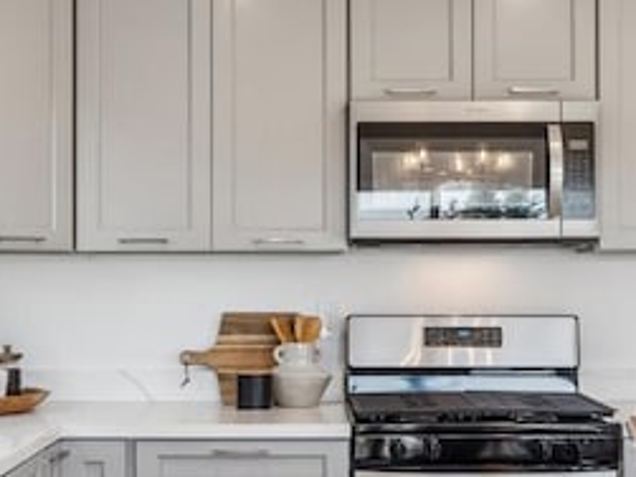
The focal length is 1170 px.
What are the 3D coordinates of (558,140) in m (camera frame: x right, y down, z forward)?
(0.72, -0.29, 3.52)

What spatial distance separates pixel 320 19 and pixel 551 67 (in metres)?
0.73

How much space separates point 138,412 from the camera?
3528 mm

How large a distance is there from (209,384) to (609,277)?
4.55 ft

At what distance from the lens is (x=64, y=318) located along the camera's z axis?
12.8 ft

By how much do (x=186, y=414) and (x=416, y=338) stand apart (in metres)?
0.81

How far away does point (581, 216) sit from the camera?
3.55m

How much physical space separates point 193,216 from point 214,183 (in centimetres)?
12

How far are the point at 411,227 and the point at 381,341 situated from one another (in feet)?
1.54

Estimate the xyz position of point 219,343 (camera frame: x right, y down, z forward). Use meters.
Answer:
(-0.33, 0.35, 3.86)

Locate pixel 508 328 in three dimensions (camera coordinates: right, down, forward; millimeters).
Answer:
(622, 295, 3827)

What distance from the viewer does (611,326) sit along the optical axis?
12.9 ft

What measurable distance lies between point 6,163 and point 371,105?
3.59 ft

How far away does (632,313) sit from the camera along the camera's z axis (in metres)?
3.92

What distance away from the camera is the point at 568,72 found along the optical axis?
3.62 m

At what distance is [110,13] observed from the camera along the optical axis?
3596 millimetres

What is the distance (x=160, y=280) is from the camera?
12.9 ft

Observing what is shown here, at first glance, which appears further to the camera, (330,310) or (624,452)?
(330,310)

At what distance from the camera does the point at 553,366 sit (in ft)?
12.5
